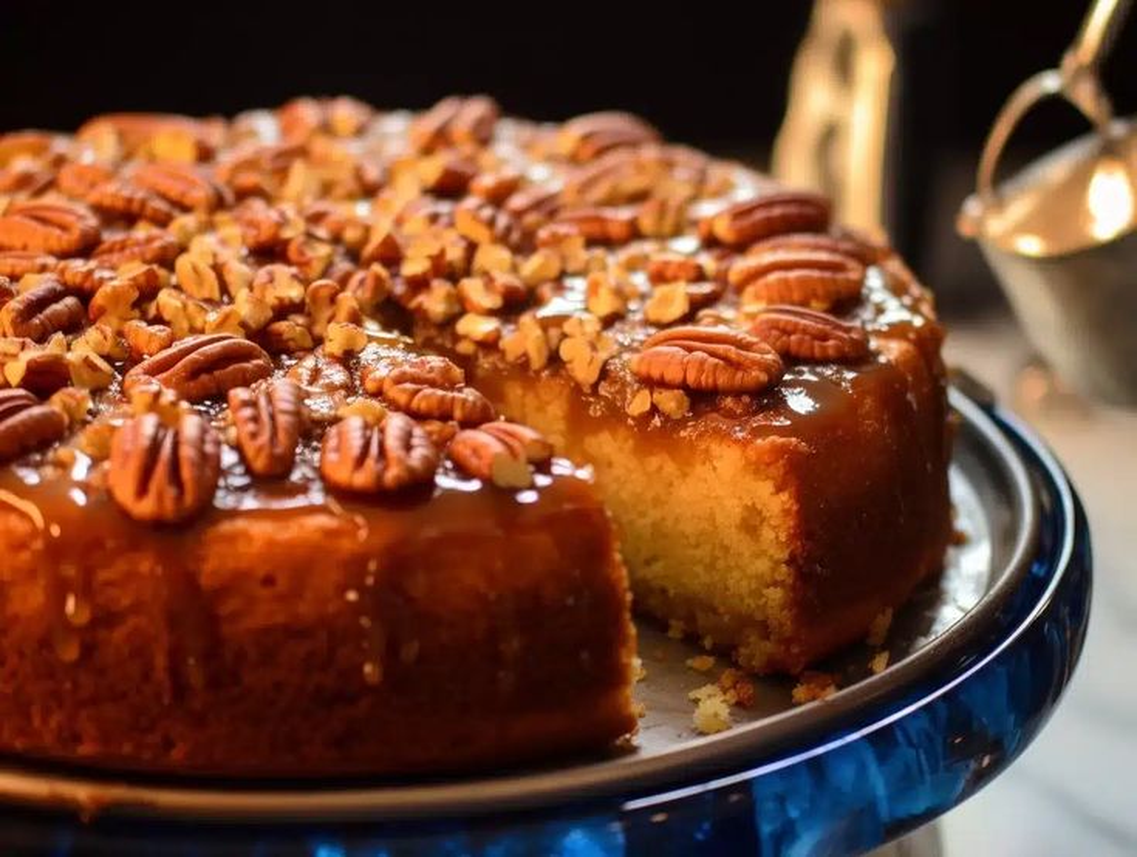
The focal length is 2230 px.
longest side of the pecan half near (707,361):
3.2 cm.
range to the pecan half near (707,361):
47.7 cm.
